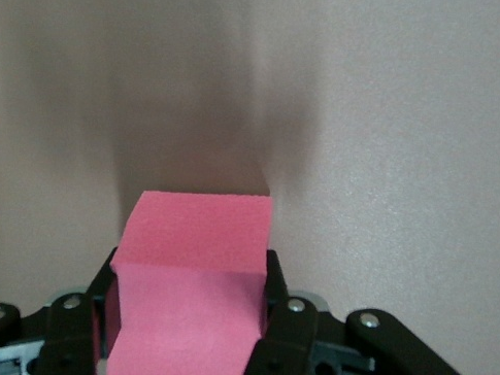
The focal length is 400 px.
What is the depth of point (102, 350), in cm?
12.2
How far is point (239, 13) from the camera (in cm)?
17.0
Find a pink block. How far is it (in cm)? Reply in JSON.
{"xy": [190, 261], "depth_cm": 13.1}
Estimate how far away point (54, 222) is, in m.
0.202
